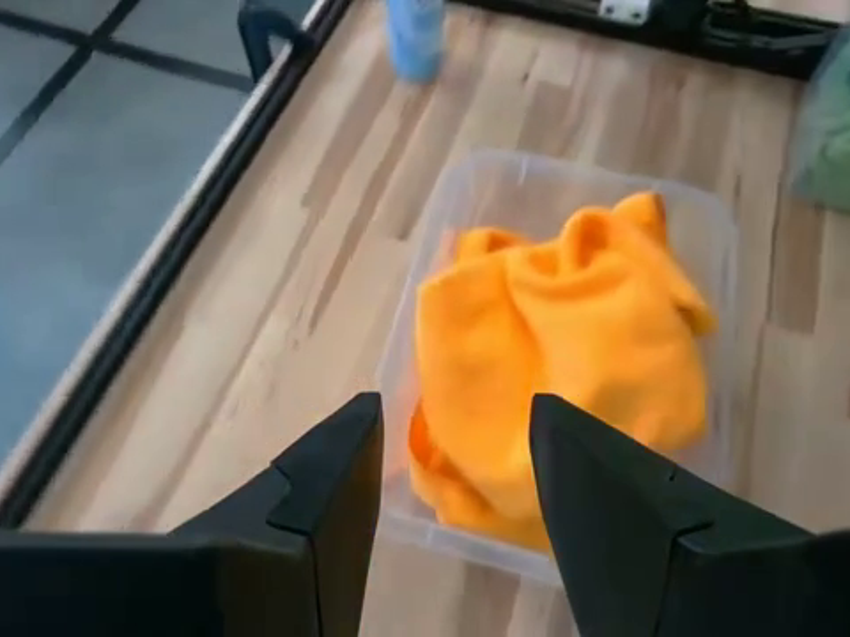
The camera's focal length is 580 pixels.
left or right of the jaws: the orange cloth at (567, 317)
right
Would the orange cloth remain out ahead of the end effector after it moves 96 millimeters forward?
Yep
